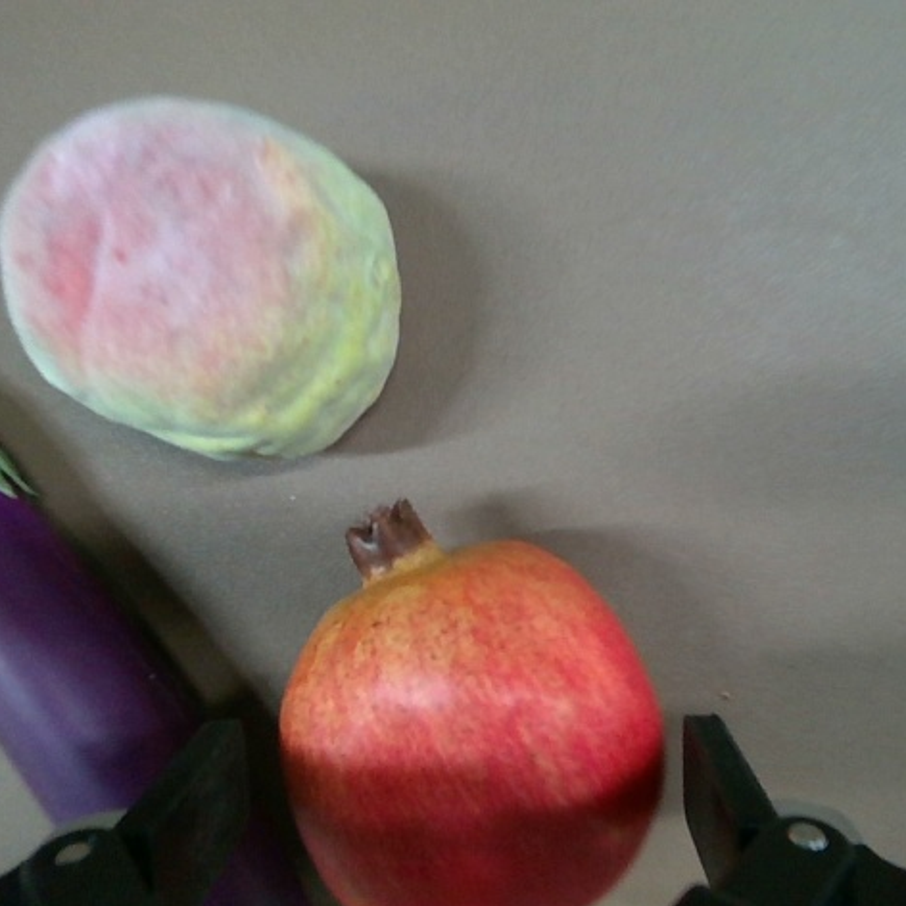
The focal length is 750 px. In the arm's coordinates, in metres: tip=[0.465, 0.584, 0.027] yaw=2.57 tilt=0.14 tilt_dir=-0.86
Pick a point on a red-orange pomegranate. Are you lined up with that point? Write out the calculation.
Red-orange pomegranate: at (473, 709)
Where the gripper would land: (466, 734)
Gap right in the picture ≈ 0.009 m
Gap up in the picture ≈ 0.023 m
Picture right, in the arm's axes = (cos(yaw), sin(yaw)) = (cos(2.57), sin(2.57)) = (-0.841, 0.541)
Picture up, in the arm's axes = (-sin(yaw), cos(yaw)) = (-0.541, -0.841)
Move = gap right * picture right + gap up * picture up = 0.009 * (-0.841, 0.541) + 0.023 * (-0.541, -0.841) = (-0.020, -0.014) m
Goal = tip + move = (0.465, 0.584) + (-0.020, -0.014) = (0.445, 0.570) m
Length of the move = sqrt((-0.020)^2 + (-0.014)^2) = 0.024 m
Lined up (within 0.02 m)? 0.024 >= 0.02, so no
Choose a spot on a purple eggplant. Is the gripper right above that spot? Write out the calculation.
Purple eggplant: at (29, 636)
Where the gripper would land: (466, 734)
Gap right in the picture ≈ -0.092 m
Gap up in the picture ≈ 0.025 m
Picture right, in the arm's axes = (cos(yaw), sin(yaw)) = (cos(2.57), sin(2.57)) = (-0.841, 0.541)
Picture up, in the arm's axes = (-sin(yaw), cos(yaw)) = (-0.541, -0.841)
Move = gap right * picture right + gap up * picture up = -0.092 * (-0.841, 0.541) + 0.025 * (-0.541, -0.841) = (0.064, -0.071) m
Goal = tip + move = (0.465, 0.584) + (0.064, -0.071) = (0.529, 0.513) m
Length of the move = sqrt(0.064^2 + (-0.071)^2) = 0.096 m
Lined up (within 0.02 m)? 0.096 >= 0.02, so no
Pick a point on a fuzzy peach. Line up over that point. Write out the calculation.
Fuzzy peach: at (202, 277)
Where the gripper would land: (466, 734)
Gap right in the picture ≈ -0.037 m
Gap up in the picture ≈ 0.095 m
Picture right, in the arm's axes = (cos(yaw), sin(yaw)) = (cos(2.57), sin(2.57)) = (-0.841, 0.541)
Picture up, in the arm's axes = (-sin(yaw), cos(yaw)) = (-0.541, -0.841)
Move = gap right * picture right + gap up * picture up = -0.037 * (-0.841, 0.541) + 0.095 * (-0.541, -0.841) = (-0.020, -0.100) m
Goal = tip + move = (0.465, 0.584) + (-0.020, -0.100) = (0.445, 0.484) m
Length of the move = sqrt((-0.020)^2 + (-0.100)^2) = 0.102 m
Lined up to begin with (within 0.02 m)? 0.102 >= 0.02, so no
